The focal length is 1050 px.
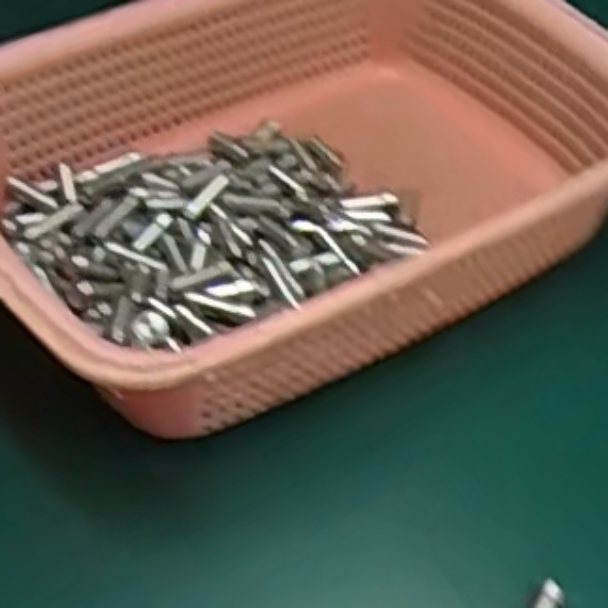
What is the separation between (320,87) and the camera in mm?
571

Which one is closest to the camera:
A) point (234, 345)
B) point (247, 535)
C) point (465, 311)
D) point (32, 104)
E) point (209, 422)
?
point (234, 345)

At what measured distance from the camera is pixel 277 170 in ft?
1.643

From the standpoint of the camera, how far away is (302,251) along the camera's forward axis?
45.5 cm

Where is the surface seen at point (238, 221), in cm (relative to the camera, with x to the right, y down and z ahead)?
(-2.9, -3.7, 47.1)

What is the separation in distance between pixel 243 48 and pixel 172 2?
0.149 feet

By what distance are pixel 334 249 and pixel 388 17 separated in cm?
16.6

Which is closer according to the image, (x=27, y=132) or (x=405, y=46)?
(x=27, y=132)

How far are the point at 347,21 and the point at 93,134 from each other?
150 millimetres

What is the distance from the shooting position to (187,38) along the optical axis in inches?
20.11

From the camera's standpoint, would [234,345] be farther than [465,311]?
No

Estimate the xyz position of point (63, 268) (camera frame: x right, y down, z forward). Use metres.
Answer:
(-0.098, -0.015, 0.431)

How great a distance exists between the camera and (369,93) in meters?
0.577

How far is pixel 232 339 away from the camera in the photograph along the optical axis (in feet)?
1.152

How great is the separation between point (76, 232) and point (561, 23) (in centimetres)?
25.5

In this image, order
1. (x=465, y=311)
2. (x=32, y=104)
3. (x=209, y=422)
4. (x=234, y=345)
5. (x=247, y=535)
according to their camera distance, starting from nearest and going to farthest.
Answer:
(x=234, y=345)
(x=209, y=422)
(x=465, y=311)
(x=32, y=104)
(x=247, y=535)

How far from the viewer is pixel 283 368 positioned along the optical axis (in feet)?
1.293

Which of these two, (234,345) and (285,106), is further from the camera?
(285,106)

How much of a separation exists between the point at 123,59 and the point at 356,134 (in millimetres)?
139

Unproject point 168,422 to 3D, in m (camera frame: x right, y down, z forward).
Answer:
(-0.050, 0.044, 0.393)

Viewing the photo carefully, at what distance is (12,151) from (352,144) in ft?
0.595

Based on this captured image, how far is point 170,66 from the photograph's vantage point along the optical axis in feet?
1.699

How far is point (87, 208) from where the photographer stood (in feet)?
1.561
